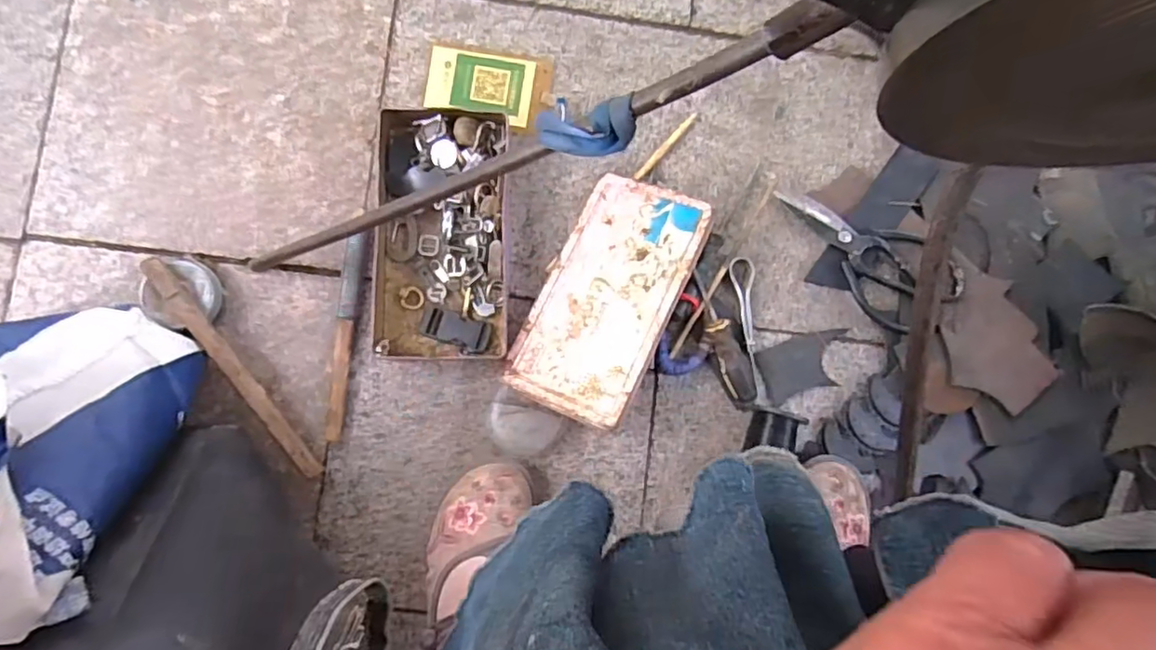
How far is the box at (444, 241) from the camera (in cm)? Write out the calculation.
Edge pixels: (441, 108), (438, 359)
True span ≈ 23.2 cm
Span in the image = sqrt((441 - 438)^2 + (359 - 108)^2) = 251 px
Focal length ≈ 620 px
Depth = focal length * true span / span in the image = 620 * 23.2 / 251 = 57.3 cm
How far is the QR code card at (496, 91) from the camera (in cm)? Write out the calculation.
Edge pixels: (426, 78), (549, 98)
True span ≈ 12.1 cm
Span in the image = sqrt((549 - 426)^2 + (98 - 78)^2) = 125 px
Depth = focal length * true span / span in the image = 620 * 12.1 / 125 = 60.0 cm
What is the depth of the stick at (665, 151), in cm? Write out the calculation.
Edge pixels: (697, 112), (635, 180)
True span ≈ 9.1 cm
Span in the image = sqrt((697 - 635)^2 + (180 - 112)^2) = 92 px
Depth = focal length * true span / span in the image = 620 * 9.1 / 92 = 61.3 cm
